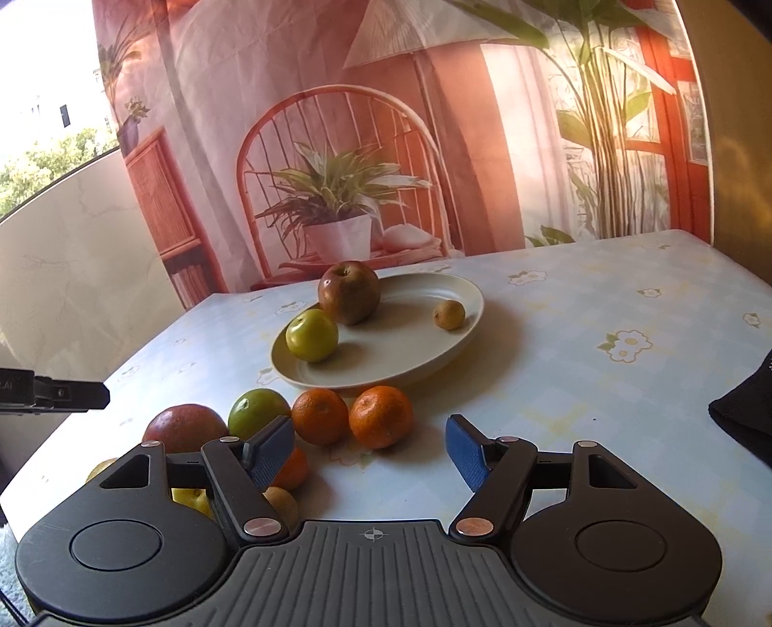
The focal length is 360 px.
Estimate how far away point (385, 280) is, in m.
0.398
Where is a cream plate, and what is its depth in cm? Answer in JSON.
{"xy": [400, 356], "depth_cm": 29.7}
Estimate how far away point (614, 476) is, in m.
0.068
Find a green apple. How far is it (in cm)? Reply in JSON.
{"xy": [312, 335], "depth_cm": 30.9}
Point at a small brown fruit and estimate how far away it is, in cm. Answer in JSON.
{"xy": [448, 314], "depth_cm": 29.8}
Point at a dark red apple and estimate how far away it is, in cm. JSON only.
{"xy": [348, 291], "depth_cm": 34.4}
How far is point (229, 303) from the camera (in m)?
0.604
